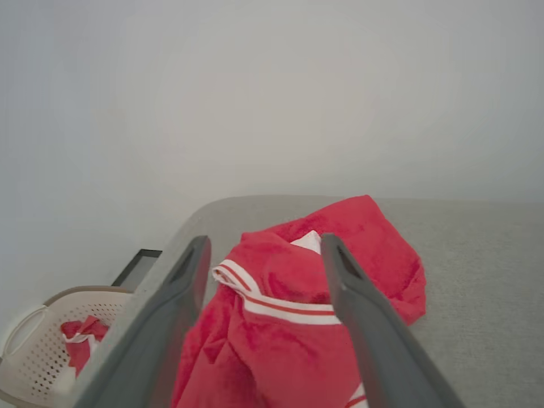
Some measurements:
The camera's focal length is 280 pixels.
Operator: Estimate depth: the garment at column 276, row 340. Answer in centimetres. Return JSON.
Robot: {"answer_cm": 20.9}
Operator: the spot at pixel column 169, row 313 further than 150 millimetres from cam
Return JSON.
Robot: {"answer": false}
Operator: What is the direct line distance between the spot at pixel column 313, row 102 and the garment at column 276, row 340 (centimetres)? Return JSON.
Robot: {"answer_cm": 44.8}
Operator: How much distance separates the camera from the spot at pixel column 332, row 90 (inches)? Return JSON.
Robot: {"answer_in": 20.2}
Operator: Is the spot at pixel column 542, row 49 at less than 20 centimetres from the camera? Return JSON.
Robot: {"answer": false}
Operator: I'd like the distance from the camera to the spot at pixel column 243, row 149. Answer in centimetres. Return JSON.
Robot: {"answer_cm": 61.8}
